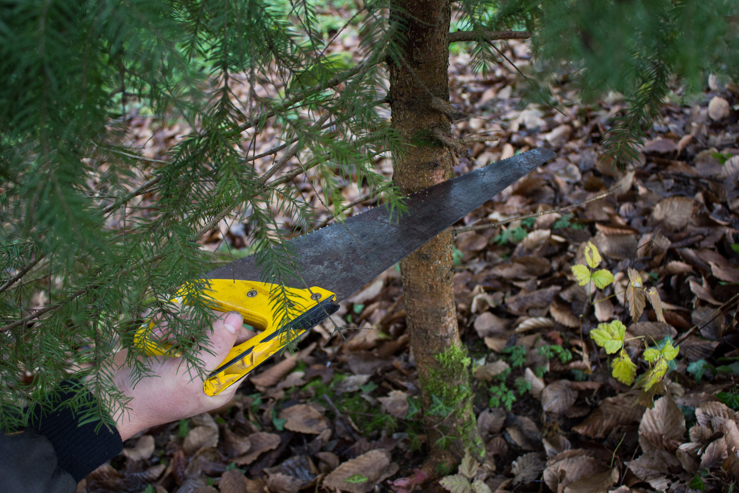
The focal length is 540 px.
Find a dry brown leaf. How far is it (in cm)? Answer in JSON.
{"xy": [611, 415], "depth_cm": 63.6}
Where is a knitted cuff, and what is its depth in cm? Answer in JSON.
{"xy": [75, 435], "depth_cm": 52.6}
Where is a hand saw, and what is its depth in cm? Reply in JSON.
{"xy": [338, 266], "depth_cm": 55.8}
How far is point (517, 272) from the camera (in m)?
0.867
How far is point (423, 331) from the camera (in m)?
0.641
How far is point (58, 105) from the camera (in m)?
0.284
